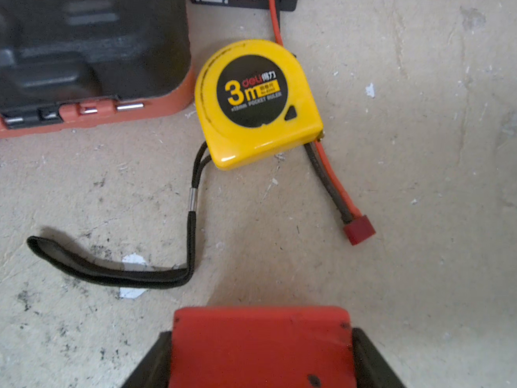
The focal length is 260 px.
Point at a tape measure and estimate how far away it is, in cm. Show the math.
Position in the image: (259, 116)
Opposite edges: (233, 43), (271, 154)
Span in pixels = sqrt((271 - 233)**2 + (154 - 43)**2) = 117 px
Real span ~ 5.5 cm
Depth = focal length * real span / span in pixels = 260 * 5.5 / 117 = 12.2 cm
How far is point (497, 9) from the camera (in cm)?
17.2
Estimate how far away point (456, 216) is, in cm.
14.7
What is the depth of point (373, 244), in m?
0.143
